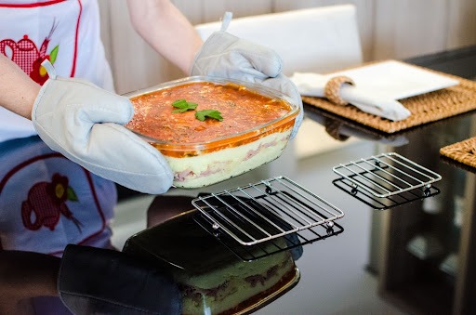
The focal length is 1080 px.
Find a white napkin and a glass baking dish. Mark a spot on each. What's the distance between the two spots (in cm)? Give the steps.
White napkin: pixel (352, 96), depth ≈ 213.5 cm
Glass baking dish: pixel (213, 136), depth ≈ 164.9 cm
Offset in the image plane ≈ 27.9 cm
Depth offset = 213.5 - 164.9 = 48.6 cm
Total distance = sqrt(offset in the image plane^2 + depth offset^2) = sqrt(27.9^2 + 48.6^2) = 56.0 cm
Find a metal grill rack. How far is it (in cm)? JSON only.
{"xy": [268, 214], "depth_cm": 166.2}
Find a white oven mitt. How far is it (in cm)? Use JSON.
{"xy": [97, 133], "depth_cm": 157.6}
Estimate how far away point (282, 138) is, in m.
1.711
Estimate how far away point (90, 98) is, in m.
1.583
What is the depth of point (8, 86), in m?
1.706
